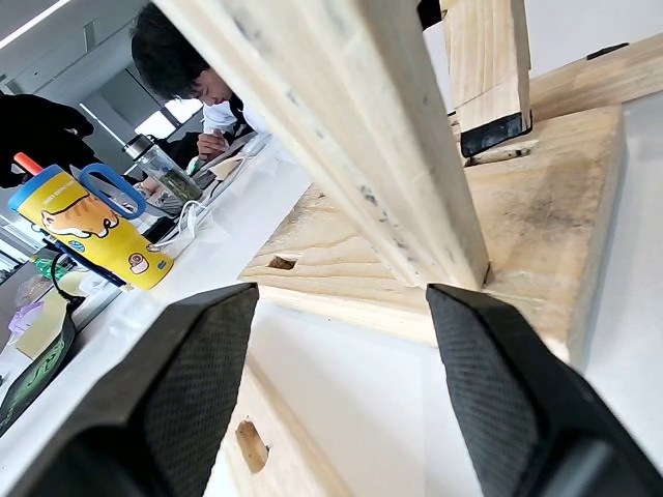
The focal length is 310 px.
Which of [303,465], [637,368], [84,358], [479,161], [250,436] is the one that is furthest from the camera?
[84,358]

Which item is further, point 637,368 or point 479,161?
point 479,161

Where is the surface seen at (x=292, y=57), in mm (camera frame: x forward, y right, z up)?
(76, -11, 52)

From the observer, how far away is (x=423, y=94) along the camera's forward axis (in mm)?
77

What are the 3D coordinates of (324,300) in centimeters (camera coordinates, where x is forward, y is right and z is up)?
(18.4, -0.8, -1.7)

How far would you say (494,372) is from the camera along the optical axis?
6.1cm

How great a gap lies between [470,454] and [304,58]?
0.101 m

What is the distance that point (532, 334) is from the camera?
63 mm

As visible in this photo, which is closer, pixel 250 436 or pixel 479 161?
pixel 250 436

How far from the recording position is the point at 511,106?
0.546 feet

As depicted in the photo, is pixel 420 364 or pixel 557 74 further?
pixel 557 74

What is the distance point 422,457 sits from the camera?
0.403 feet

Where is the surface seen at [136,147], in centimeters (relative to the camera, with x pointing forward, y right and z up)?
(71.2, -45.8, 28.1)

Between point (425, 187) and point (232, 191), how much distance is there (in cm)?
63.9

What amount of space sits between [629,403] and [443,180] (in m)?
0.094

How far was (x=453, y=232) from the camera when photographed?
9.9cm

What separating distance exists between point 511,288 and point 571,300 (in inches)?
0.70

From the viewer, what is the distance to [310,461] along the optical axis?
126 millimetres

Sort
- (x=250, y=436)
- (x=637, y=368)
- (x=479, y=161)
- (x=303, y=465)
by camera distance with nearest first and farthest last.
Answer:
(x=637, y=368) < (x=303, y=465) < (x=250, y=436) < (x=479, y=161)

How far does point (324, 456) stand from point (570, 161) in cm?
17.6

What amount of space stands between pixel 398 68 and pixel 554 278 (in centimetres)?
9.0

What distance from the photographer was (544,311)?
107mm

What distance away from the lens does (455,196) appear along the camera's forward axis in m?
0.094
